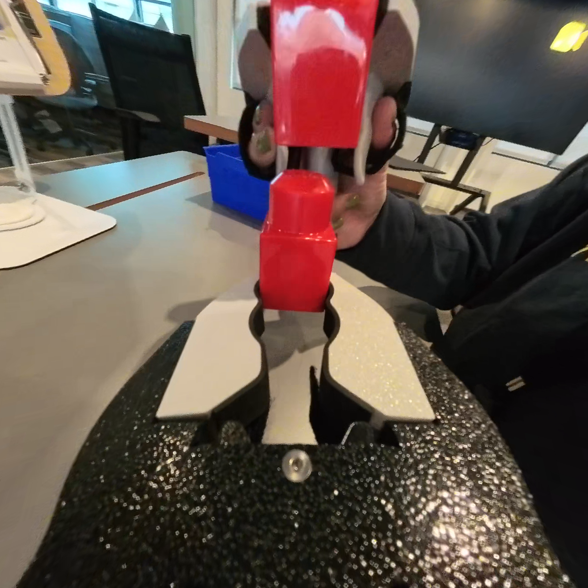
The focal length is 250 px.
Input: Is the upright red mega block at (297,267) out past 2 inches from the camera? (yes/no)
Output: yes
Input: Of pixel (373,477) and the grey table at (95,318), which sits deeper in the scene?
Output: The grey table at (95,318) sits farther back.
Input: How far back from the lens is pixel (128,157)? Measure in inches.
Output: It's 44.7 inches away.
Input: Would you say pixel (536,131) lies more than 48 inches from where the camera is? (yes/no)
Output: yes
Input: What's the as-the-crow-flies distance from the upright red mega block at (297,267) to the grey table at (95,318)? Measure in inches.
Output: About 10.1 inches apart.
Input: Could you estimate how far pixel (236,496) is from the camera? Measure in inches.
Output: That's 1.8 inches.
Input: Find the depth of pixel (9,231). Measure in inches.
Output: 12.8 inches or so.
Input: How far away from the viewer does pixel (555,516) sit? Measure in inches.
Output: That's 6.2 inches.
